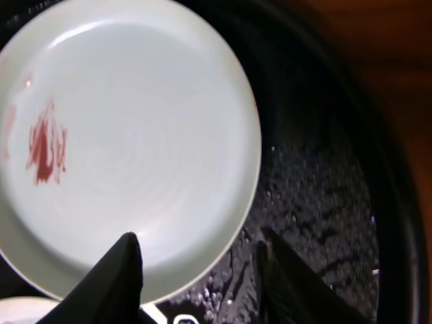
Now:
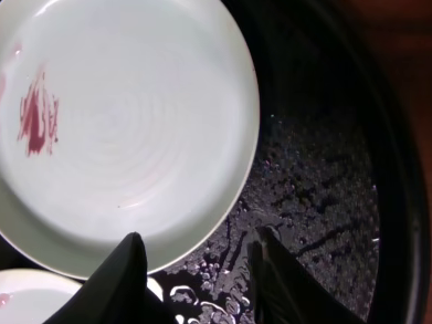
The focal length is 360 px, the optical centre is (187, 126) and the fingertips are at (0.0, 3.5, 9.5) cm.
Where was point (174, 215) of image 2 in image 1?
[177, 244]
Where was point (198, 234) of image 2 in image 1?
[201, 264]
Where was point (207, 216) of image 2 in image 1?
[210, 245]
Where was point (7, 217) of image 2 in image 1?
[13, 244]
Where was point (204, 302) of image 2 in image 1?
out of view
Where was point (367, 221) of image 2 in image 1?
[366, 253]
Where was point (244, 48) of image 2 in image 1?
[246, 84]
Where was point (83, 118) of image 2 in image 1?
[90, 149]
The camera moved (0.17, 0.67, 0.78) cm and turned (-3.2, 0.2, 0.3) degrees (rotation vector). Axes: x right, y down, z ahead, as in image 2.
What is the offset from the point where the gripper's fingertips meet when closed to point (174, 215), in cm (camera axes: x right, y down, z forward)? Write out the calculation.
In image 1: (177, 244)
Lens distortion: small
Without the rotation = (177, 244) rotated by (3.2, -0.2, -0.3) degrees = (176, 222)
Shift in y = 222 − 215 = 7 px, too small to triangulate
Depth by eye ≈ 20.3 cm
Right of the camera = (x − centre x) × depth / focal length = (174 − 187) × 20.3 / 360 = -0.7 cm
Down from the camera = (y − centre y) × depth / focal length = (215 − 126) × 20.3 / 360 = 5.0 cm
From the fingertips = (right, down, depth) − fingertips = (-0.7, 5.0, 20.3) − (0.0, 3.5, 9.5) = (-0.7, 1.5, 10.8) cm
Between the fingers? no
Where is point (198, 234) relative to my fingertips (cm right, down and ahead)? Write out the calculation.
In image 1: (201, 264)
Lens distortion: small
Without the rotation = (201, 264) rotated by (3.2, -0.2, -0.3) degrees = (200, 241)
Shift in y = 241 − 234 = 7 px, too small to triangulate
Depth by eye ≈ 18.9 cm
Right of the camera = (x − centre x) × depth / focal length = (198 − 187) × 18.9 / 360 = 0.6 cm
Down from the camera = (y − centre y) × depth / focal length = (234 − 126) × 18.9 / 360 = 5.7 cm
From the fingertips = (right, down, depth) − fingertips = (0.6, 5.7, 18.9) − (0.0, 3.5, 9.5) = (0.6, 2.2, 9.4) cm
Between the fingers? no
